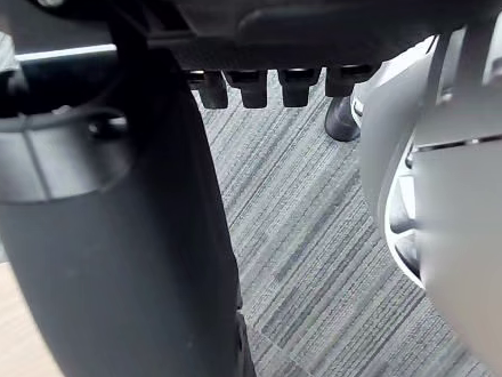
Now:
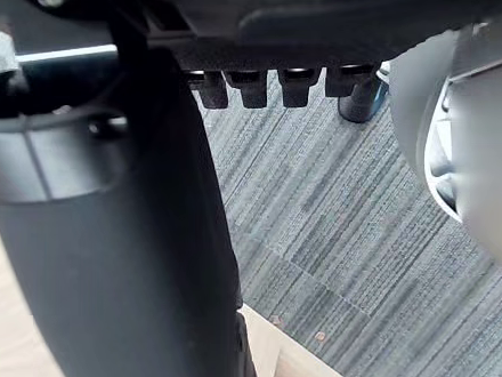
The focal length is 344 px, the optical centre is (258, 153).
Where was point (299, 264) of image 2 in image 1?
[269, 336]
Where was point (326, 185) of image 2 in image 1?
[300, 257]
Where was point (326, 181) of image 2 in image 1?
[300, 252]
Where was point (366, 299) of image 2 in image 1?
out of view
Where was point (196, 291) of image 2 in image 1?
on the gripper
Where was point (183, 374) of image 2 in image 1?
on the gripper
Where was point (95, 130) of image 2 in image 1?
on the gripper
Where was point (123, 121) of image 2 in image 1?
on the gripper
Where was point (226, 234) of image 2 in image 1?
on the gripper
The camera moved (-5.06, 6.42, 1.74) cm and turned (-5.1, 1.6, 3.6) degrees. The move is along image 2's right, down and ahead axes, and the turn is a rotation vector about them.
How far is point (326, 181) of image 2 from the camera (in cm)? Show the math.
In image 1: (300, 252)
Lens distortion: small
Corrected for the turn = (300, 252) rotated by (5.1, -1.6, -3.6) degrees = (295, 217)
Shift in y = 217 - 181 = 36 px
Pixels from centre = 217 - 153 = 64 px
Depth = (focal length · move down - pixels from centre · move ahead) / shift = (344 · 6.42 - 64 · 1.74) / 36 = (2208.48 - 111.36) / 36 = 2097.12 / 36 = 58.3 cm
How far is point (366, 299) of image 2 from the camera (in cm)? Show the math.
In image 1: out of view, so can't triangulate
Estimated depth ≈ 57.9 cm
